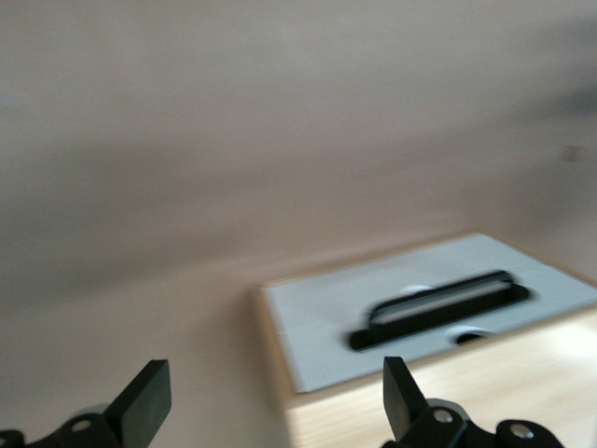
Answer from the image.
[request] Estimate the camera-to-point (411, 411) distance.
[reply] 11.2 centimeters.
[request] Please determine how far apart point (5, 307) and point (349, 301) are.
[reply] 37.3 centimeters.
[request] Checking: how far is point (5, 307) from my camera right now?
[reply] 38.5 centimeters.
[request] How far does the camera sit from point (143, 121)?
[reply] 35.7 centimeters.
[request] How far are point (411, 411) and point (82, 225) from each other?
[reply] 38.1 centimeters.
